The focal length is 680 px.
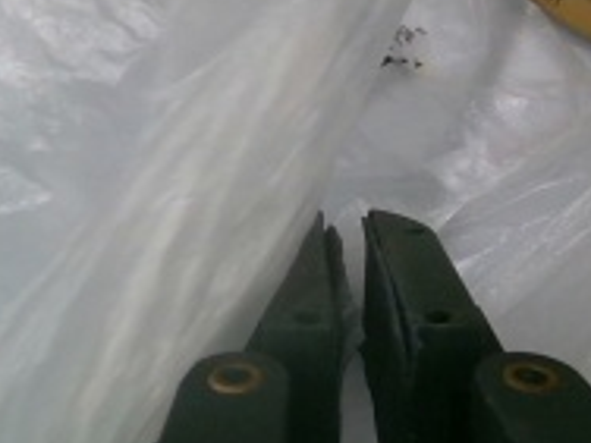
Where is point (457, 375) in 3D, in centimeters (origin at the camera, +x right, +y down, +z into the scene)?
(1.7, 1.6, 7.3)

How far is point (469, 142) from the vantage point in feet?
0.37

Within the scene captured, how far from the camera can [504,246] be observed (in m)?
0.10

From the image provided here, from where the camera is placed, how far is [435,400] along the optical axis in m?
0.07

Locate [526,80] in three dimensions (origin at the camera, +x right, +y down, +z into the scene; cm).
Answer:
(3.8, -2.4, 11.5)

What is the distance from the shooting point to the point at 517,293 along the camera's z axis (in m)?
0.10

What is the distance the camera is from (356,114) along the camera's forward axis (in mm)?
117

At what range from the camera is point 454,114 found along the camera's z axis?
0.12m

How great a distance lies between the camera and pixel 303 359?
0.08 metres

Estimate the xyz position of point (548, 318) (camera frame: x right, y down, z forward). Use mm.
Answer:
(37, 14, 100)

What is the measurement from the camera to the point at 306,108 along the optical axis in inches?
4.59

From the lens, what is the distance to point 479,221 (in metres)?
0.11
